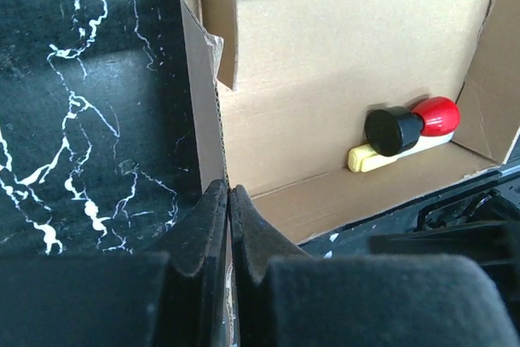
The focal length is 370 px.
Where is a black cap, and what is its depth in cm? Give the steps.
Pixel: (395, 125)
Edge pixels: (390, 107), (398, 152)
Size in pixels = √((398 - 390)² + (152 - 107)²) = 46 px
True size ≈ 3.8 cm
Distance = focal length · true size / size in pixels = 370 · 3.8 / 46 = 30.6 cm
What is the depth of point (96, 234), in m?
0.28
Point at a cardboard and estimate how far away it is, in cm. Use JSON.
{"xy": [352, 31], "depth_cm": 26.8}
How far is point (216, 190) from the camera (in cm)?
13.0
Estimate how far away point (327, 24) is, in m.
0.26
